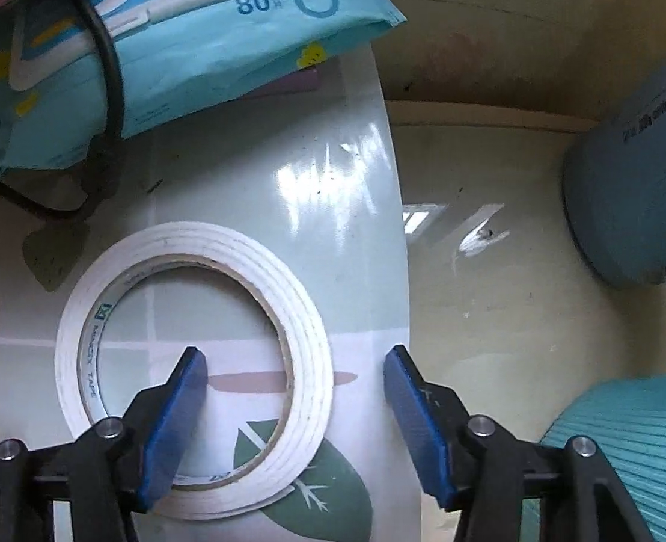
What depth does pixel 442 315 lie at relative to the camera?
26.7 cm

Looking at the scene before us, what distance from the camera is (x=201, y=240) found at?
0.119 meters

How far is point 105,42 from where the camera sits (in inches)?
3.19

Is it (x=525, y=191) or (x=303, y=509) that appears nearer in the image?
(x=303, y=509)

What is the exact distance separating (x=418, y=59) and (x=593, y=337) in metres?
0.288

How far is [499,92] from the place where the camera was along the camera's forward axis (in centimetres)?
32.2

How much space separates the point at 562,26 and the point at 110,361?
391mm

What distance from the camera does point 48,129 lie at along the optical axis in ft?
0.287

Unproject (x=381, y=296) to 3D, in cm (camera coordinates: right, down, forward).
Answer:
(1.6, 0.8, 12.0)

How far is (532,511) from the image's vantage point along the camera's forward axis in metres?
0.204

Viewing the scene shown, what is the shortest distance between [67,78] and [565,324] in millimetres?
353

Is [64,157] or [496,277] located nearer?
[64,157]

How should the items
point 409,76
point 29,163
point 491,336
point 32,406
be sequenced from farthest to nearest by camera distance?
1. point 409,76
2. point 491,336
3. point 32,406
4. point 29,163

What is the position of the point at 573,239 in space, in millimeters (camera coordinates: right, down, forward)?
(217, -27, 281)

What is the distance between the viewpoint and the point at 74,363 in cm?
10.8

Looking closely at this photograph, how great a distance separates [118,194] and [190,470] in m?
0.112

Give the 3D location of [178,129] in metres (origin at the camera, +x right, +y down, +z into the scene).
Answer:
(-0.063, -0.059, 0.136)

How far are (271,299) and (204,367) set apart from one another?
3.3cm

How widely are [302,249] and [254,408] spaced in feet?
0.186

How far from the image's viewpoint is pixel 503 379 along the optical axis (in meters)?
0.258

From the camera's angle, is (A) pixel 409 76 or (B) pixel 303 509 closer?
(B) pixel 303 509

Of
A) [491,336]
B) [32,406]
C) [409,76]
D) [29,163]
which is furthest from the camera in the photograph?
[409,76]

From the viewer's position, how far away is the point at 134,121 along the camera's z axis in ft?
0.323
